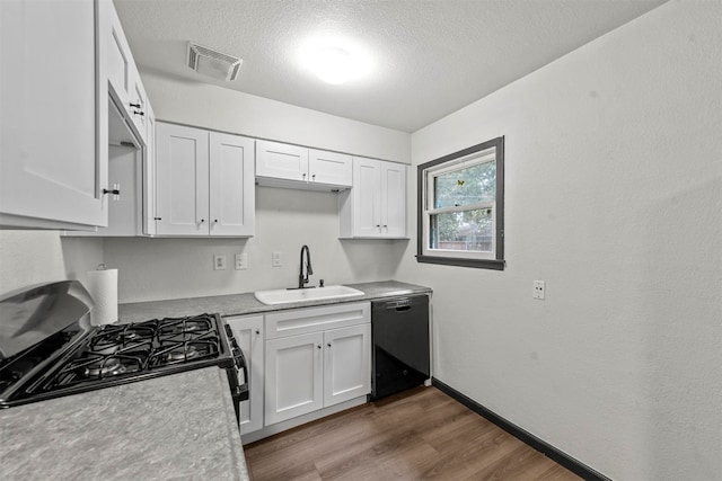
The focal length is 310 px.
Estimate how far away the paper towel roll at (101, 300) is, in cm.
162.9
